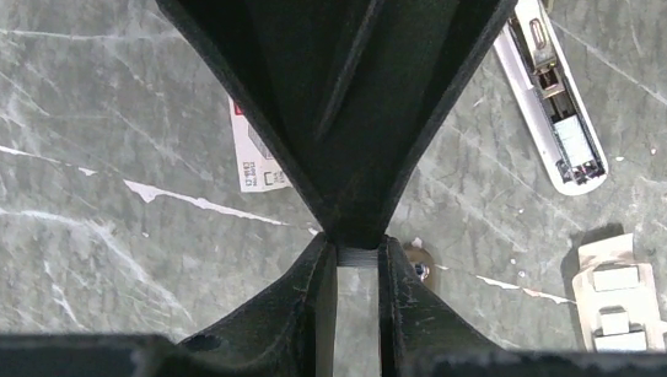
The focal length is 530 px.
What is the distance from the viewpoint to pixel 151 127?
1.041 feet

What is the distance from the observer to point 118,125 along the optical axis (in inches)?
12.64

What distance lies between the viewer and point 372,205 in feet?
0.429

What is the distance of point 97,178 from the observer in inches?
13.00

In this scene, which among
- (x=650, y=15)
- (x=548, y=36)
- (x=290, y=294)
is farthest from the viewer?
(x=650, y=15)

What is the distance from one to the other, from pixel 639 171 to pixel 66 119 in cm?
32.6

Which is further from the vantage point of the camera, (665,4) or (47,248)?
(47,248)

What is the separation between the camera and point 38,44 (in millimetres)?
322

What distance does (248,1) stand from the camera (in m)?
0.103

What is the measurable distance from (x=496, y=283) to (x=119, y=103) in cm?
24.0

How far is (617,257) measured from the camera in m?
0.273

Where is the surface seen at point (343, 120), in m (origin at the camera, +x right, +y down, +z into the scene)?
(0.003, -0.015, 0.118)

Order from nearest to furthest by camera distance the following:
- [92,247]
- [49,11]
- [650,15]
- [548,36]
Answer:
1. [548,36]
2. [650,15]
3. [49,11]
4. [92,247]

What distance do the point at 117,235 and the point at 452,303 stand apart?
0.205 metres

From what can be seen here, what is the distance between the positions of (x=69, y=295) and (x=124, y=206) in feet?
0.234

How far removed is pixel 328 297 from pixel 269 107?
0.042 m

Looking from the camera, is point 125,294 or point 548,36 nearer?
point 548,36

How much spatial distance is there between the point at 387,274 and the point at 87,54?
0.274 m

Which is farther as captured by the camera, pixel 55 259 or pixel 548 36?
pixel 55 259

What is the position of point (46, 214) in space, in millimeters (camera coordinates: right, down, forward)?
(-175, 16, 341)

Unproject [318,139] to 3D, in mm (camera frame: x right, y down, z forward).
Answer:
(-3, -11, 120)

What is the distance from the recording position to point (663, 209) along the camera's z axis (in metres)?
0.269

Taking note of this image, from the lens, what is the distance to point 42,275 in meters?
0.349
